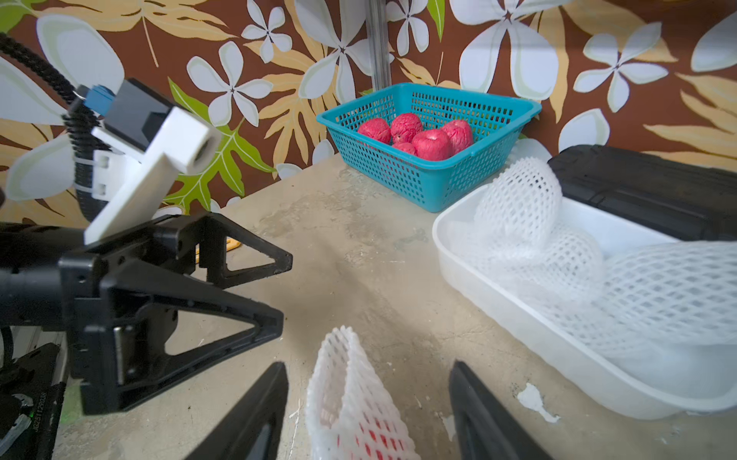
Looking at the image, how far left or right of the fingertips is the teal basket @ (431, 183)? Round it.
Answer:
right 9 cm
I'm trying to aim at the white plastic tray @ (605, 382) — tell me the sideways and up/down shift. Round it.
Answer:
right 17 cm, down 9 cm
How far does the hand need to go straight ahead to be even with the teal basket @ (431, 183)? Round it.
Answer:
roughly 29 cm
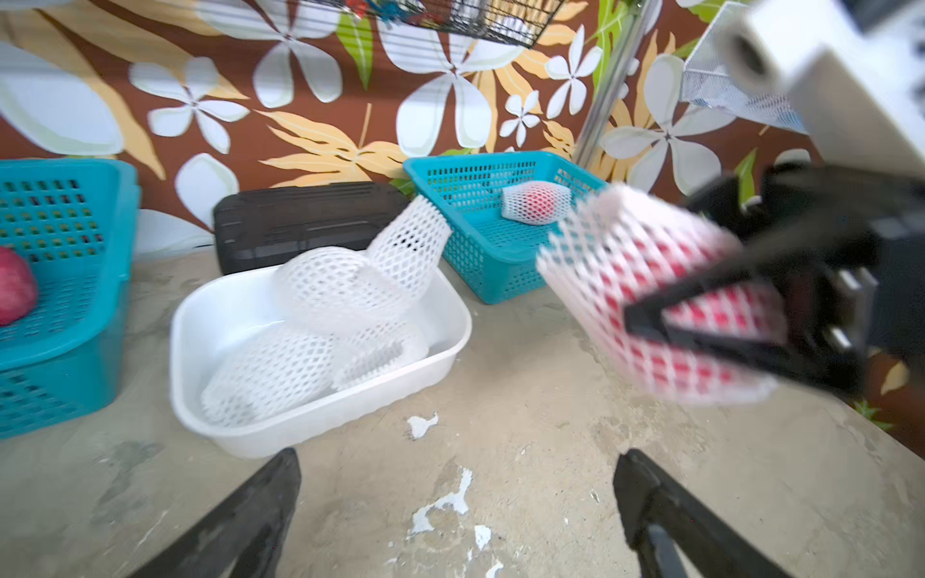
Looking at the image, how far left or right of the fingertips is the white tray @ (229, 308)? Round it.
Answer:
left 22 cm
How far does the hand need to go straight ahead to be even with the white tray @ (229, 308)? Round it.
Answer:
roughly 21 cm
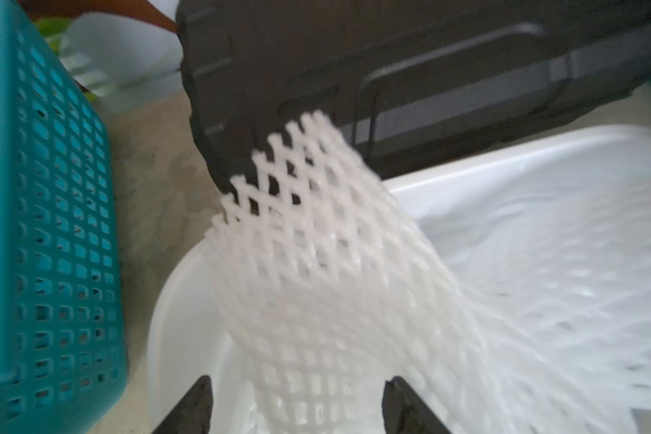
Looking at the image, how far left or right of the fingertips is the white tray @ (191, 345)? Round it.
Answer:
left 5 cm
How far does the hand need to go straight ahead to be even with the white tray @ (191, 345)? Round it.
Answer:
roughly 4 cm
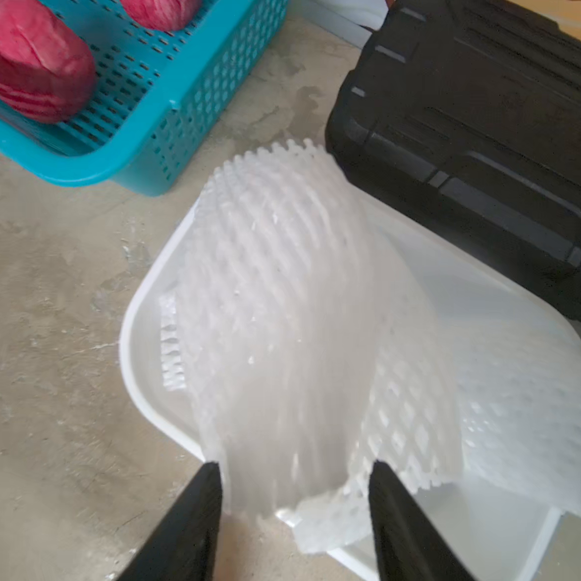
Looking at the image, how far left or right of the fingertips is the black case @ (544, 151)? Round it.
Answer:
right 15 cm
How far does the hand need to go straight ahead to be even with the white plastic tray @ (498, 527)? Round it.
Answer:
roughly 5 cm
